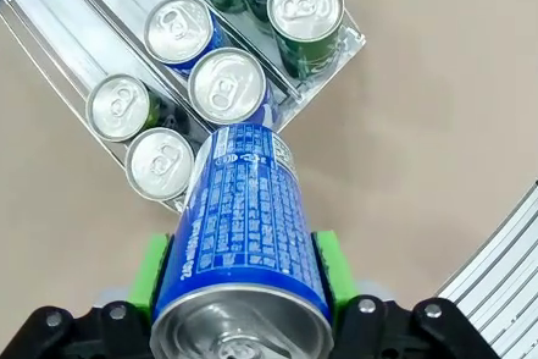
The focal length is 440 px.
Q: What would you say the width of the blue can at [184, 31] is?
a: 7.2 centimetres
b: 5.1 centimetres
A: b
